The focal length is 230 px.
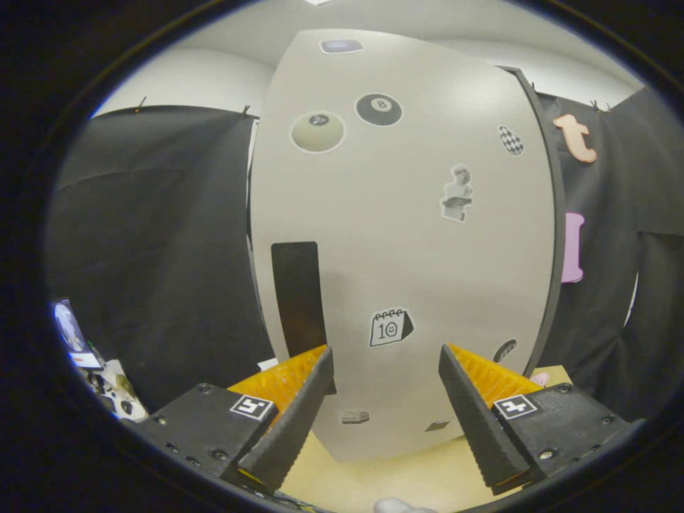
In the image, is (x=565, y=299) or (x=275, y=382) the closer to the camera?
(x=275, y=382)

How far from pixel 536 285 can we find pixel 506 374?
220 millimetres

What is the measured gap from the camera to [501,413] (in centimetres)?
5.2

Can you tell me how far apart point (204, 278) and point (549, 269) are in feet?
3.760

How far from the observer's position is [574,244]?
1.735 feet

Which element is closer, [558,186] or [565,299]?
[558,186]

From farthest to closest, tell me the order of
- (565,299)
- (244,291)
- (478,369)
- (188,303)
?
(244,291) > (188,303) > (565,299) > (478,369)

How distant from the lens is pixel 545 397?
4.8cm

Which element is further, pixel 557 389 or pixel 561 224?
pixel 561 224

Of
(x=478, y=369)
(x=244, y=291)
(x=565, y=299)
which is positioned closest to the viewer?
(x=478, y=369)

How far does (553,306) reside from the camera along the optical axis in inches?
9.00

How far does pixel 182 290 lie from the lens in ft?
2.789

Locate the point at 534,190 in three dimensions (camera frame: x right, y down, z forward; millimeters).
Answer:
(227, -98, 201)

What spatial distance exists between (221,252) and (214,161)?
51.1 centimetres

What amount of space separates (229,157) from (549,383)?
175.3cm

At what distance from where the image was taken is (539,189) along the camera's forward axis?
0.667 feet

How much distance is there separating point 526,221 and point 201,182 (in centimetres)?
117.3

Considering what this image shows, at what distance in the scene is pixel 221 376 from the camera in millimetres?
913

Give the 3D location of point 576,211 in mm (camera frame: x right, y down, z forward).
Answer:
(840, -209, 508)

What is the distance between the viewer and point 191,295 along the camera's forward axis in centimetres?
87.6

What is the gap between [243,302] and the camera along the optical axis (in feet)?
3.380

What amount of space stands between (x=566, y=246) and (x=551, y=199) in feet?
2.041

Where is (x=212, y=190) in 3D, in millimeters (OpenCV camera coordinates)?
(-621, -352, 937)
